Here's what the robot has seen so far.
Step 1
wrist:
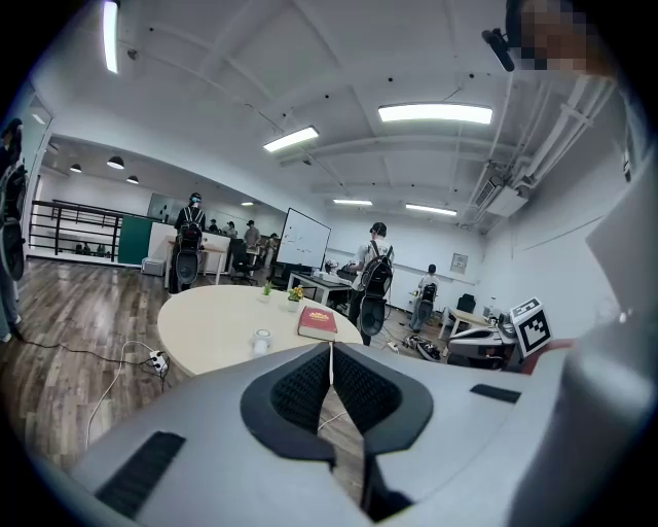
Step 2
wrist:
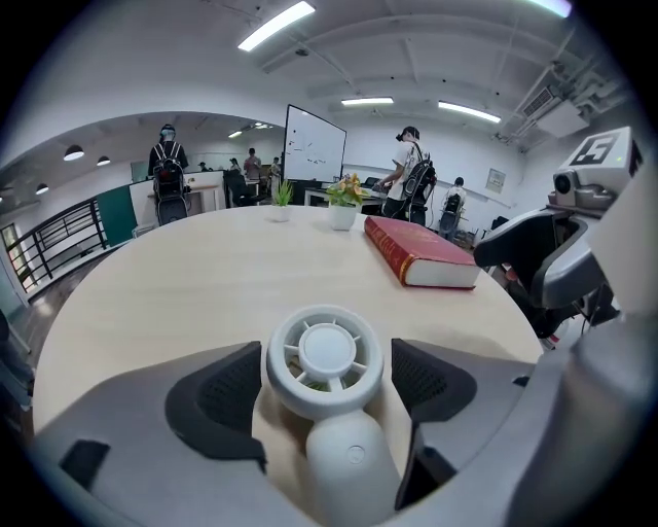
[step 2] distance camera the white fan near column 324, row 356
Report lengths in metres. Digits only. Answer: 0.07
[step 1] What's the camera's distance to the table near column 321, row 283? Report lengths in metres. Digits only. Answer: 2.16
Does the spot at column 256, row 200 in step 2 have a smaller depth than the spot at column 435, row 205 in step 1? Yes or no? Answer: yes
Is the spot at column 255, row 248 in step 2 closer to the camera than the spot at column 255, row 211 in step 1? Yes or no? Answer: yes
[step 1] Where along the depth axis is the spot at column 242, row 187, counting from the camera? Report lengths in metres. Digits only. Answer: 3.36
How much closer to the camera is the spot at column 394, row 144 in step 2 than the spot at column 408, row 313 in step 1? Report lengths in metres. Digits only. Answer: 1.00
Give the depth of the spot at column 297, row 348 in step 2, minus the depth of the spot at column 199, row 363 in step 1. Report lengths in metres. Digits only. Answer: -0.23
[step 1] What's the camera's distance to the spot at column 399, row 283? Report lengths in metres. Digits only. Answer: 4.63
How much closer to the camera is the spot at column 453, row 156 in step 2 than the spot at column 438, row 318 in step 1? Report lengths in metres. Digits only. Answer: 1.01
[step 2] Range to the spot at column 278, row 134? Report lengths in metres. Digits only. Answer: 3.81
